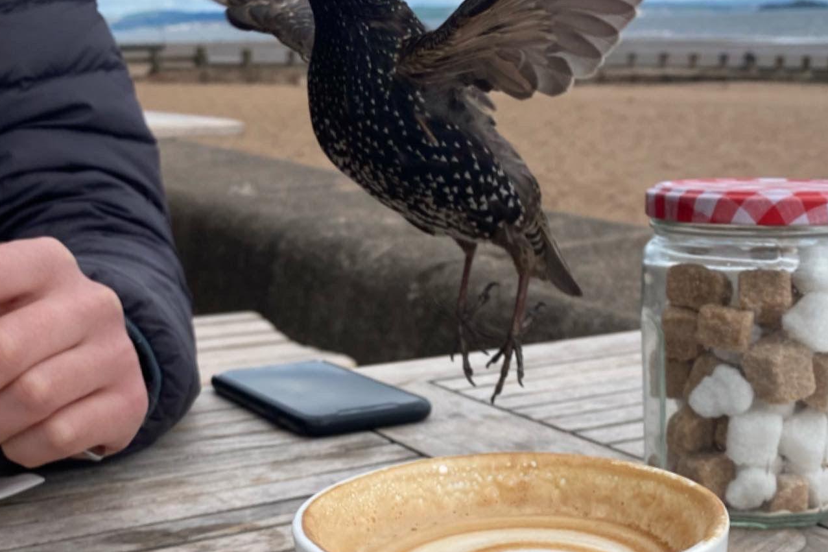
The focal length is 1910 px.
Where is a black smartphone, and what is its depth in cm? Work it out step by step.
Position in the image: (321, 397)
Edge pixels: (213, 385), (428, 410)
Span in the image = √((428 - 213)² + (410 - 385)²) = 216 px
Physical span ≈ 9.1 cm
Depth = focal length × physical span / span in the image = 1910 × 9.1 / 216 = 80.5 cm
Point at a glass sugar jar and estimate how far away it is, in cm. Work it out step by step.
Position in the image: (761, 338)
Edge pixels: (761, 525), (763, 180)
Span in the image = √((763 - 761)² + (525 - 180)²) = 345 px
Physical span ≈ 11.9 cm
Depth = focal length × physical span / span in the image = 1910 × 11.9 / 345 = 65.9 cm
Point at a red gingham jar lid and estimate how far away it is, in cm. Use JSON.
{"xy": [767, 203], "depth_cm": 65.0}
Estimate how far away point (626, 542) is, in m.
0.519
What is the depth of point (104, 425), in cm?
71.2
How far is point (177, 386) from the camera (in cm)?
77.1
